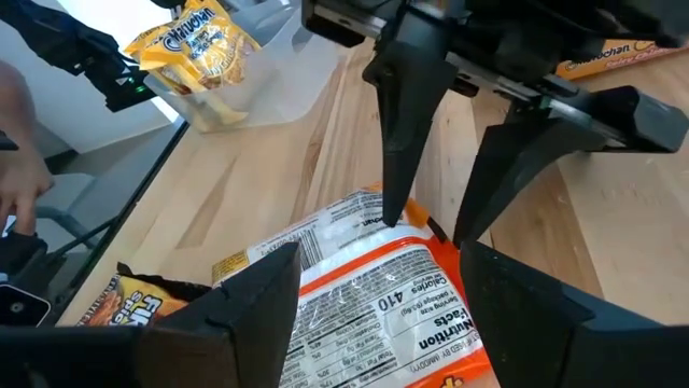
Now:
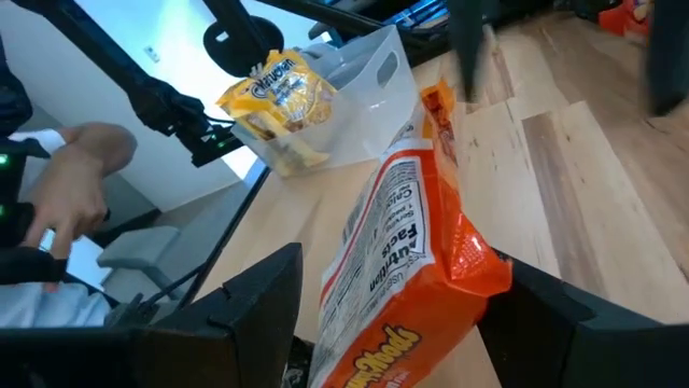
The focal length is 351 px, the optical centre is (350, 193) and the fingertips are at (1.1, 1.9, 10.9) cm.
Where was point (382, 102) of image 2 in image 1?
[299, 67]
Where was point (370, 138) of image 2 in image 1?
[287, 101]
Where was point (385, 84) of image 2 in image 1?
[301, 50]
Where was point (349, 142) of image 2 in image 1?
[267, 103]
